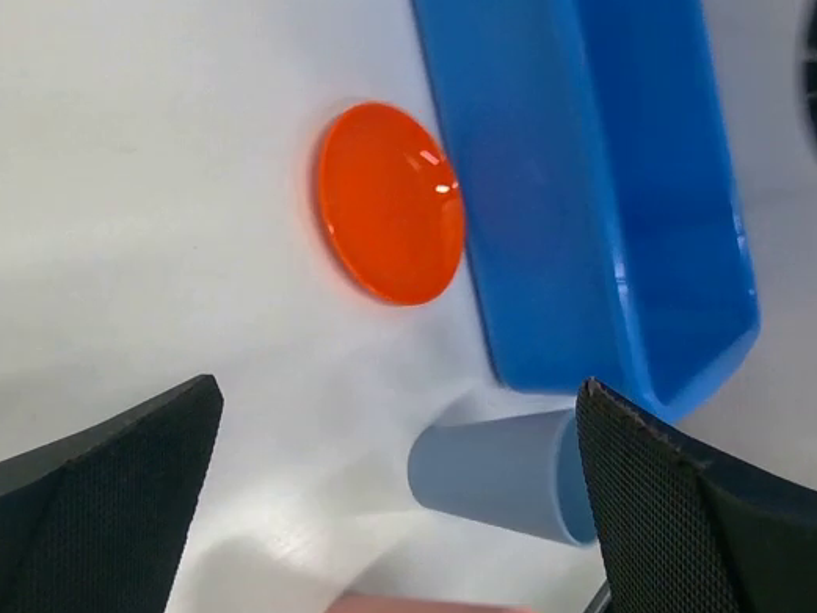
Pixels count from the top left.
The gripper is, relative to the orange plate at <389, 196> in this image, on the right.
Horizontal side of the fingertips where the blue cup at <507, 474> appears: right
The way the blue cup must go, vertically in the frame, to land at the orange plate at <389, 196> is up.
